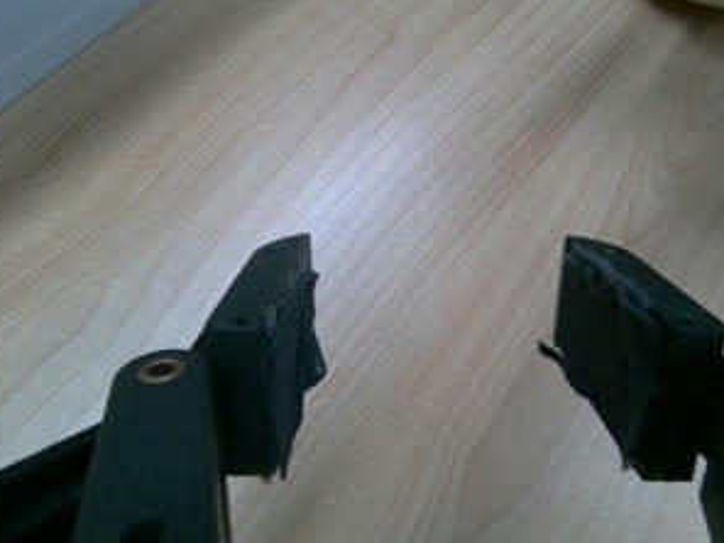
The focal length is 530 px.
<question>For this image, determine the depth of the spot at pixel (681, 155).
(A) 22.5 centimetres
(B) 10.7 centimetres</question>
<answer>A</answer>
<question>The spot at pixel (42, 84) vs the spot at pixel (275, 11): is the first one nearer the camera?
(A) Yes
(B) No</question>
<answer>A</answer>
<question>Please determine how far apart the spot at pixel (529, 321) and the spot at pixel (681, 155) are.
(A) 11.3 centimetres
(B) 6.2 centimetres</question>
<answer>A</answer>
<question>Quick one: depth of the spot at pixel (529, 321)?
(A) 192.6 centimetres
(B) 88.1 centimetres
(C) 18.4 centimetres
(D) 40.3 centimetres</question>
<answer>C</answer>
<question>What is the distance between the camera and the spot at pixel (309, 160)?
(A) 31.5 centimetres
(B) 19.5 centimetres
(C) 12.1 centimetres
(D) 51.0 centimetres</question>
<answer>B</answer>
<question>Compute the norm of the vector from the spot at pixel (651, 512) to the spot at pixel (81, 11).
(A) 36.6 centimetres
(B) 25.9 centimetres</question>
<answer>B</answer>
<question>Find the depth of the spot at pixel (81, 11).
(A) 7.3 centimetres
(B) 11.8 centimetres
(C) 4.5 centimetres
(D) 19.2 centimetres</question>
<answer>D</answer>
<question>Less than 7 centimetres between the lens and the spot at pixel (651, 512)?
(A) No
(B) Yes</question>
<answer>A</answer>
